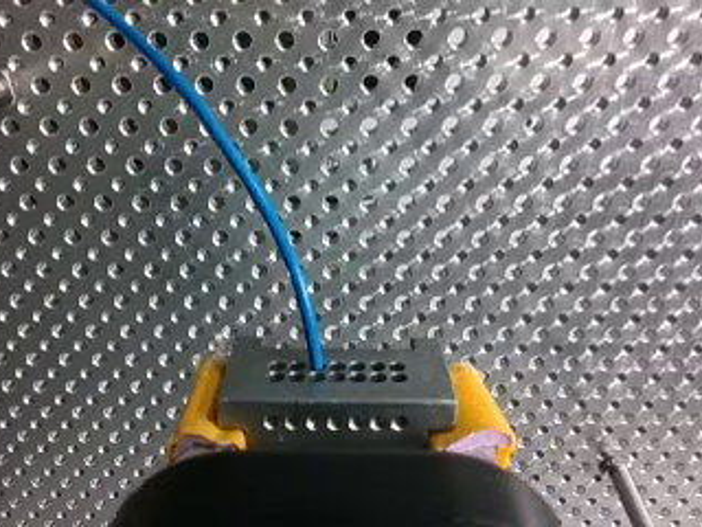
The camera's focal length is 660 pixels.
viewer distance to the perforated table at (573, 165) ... 34 centimetres
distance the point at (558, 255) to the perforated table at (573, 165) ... 5 centimetres
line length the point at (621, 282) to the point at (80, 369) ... 32 centimetres
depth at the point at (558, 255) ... 36 centimetres
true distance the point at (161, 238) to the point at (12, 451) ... 19 centimetres
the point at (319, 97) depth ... 32 centimetres
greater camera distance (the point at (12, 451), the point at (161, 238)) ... the point at (12, 451)
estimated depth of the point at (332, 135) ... 33 centimetres
